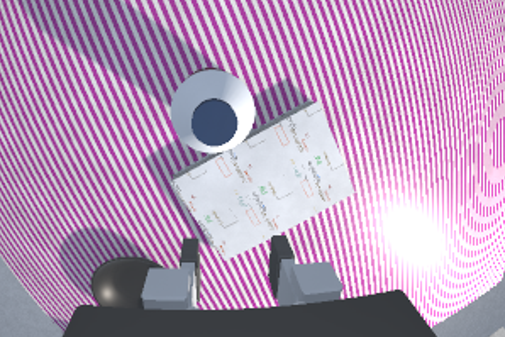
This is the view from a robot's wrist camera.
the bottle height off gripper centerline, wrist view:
up 2.3 in
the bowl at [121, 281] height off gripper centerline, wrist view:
down 7.7 in
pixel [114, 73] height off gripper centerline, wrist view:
up 3.5 in
